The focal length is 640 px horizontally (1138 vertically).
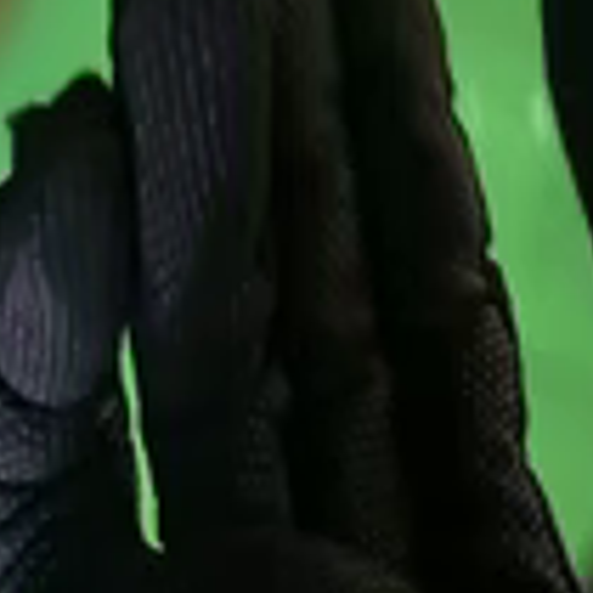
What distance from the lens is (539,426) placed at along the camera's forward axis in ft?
4.484

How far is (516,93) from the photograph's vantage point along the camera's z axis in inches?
49.01

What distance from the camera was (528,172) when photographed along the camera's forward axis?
1.310 meters

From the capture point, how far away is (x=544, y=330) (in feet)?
4.417

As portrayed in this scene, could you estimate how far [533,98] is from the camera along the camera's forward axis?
1.248 metres

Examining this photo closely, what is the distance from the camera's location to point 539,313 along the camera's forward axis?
134.2 centimetres
